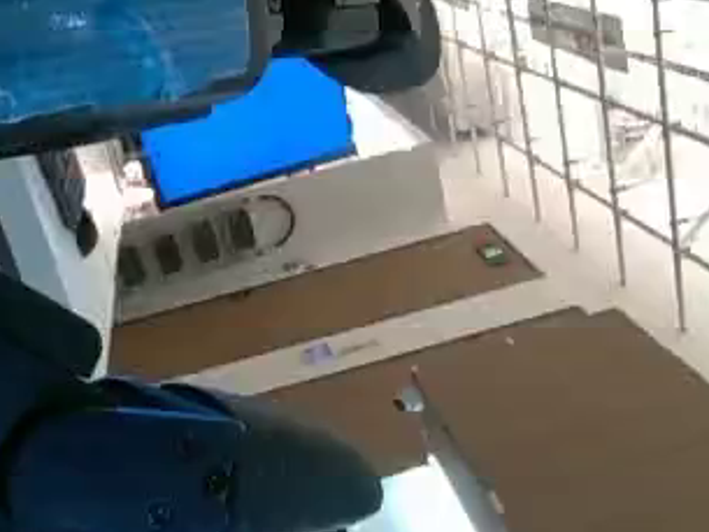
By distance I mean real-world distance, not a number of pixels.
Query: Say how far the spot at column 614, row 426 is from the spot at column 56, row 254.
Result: 2.319 meters.
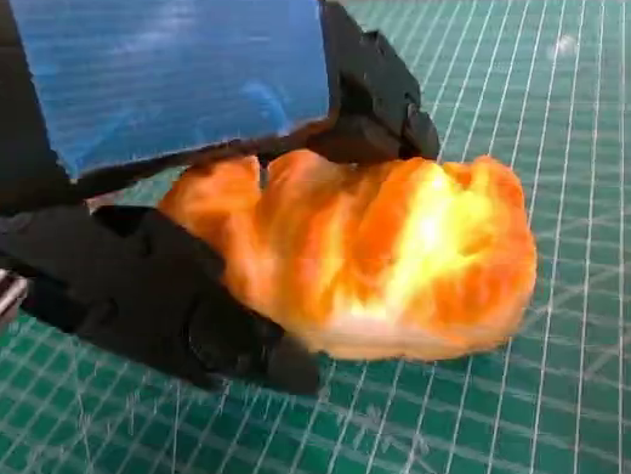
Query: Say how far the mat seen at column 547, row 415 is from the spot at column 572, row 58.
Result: 0.178 meters.
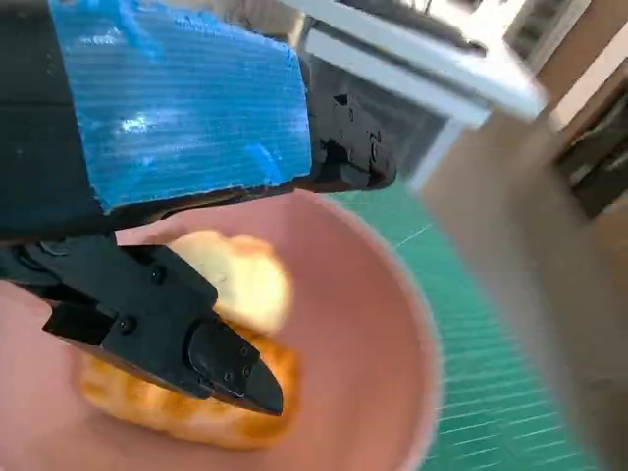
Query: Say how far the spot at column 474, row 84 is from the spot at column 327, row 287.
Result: 0.874 meters.
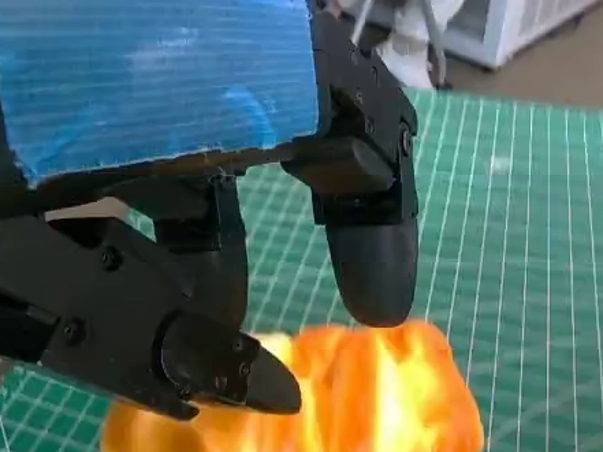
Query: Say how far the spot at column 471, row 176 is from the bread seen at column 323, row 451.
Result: 0.180 meters.
